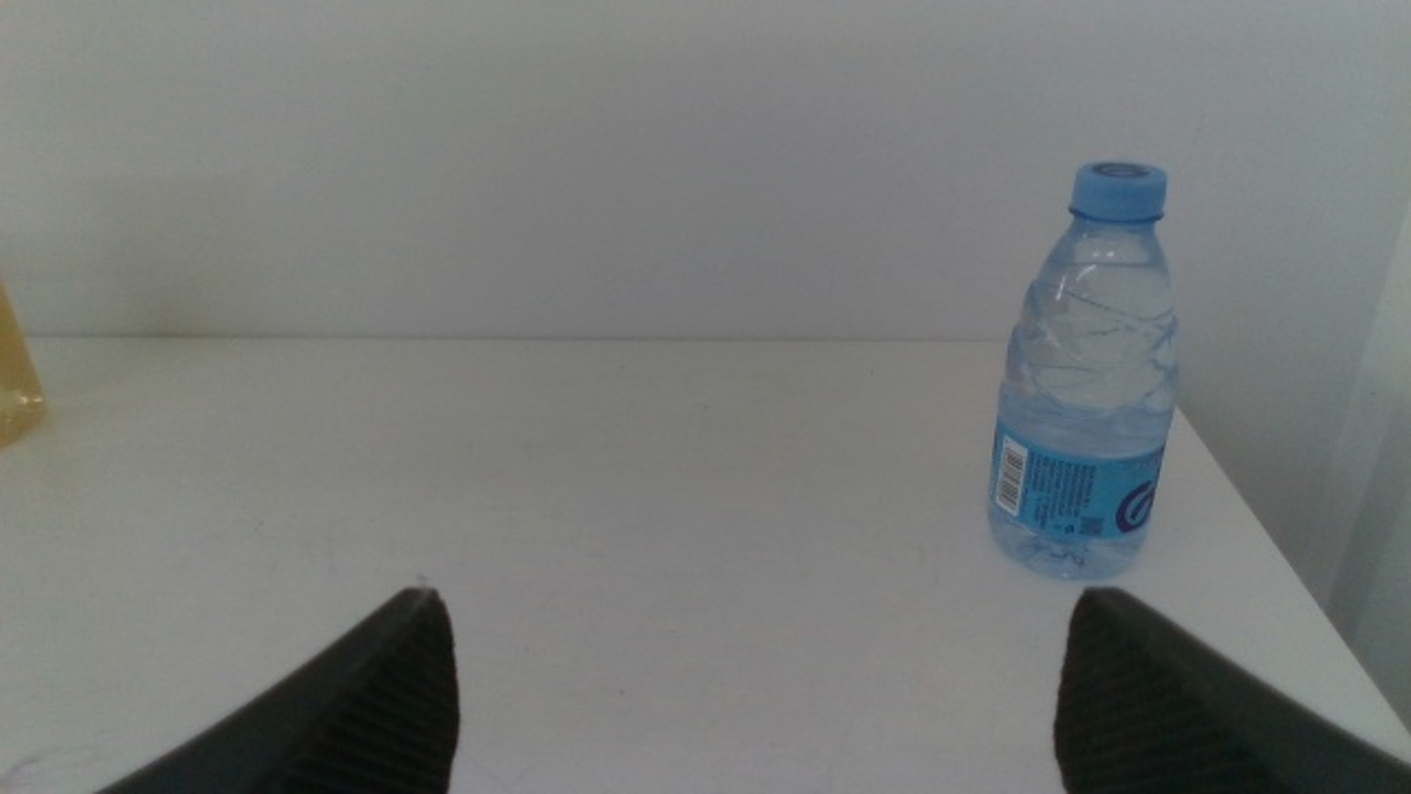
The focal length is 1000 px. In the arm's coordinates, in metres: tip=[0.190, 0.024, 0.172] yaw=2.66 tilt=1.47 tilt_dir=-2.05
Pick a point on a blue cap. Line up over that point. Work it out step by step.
Blue cap: at (1118, 188)
Spot straight below the gripper: below the image
Error right in the image ≈ 0.137 m
Error up in the image ≈ 0.254 m
Image right, in the arm's axes = (cos(yaw), sin(yaw)) = (cos(2.66), sin(2.66)) = (-0.886, 0.463)
Image up, in the arm's axes = (-sin(yaw), cos(yaw)) = (-0.463, -0.886)
Move = error right * image right + error up * image up = 0.137 * (-0.886, 0.463) + 0.254 * (-0.463, -0.886) = (-0.239, -0.162) m
Target = tip + move = (0.190, 0.024) + (-0.239, -0.162) = (-0.049, -0.138) m
Distance to move = sqrt((-0.239)^2 + (-0.162)^2) = 0.289 m
Lined up already (within 0.02 m)? 0.289 >= 0.02, so no
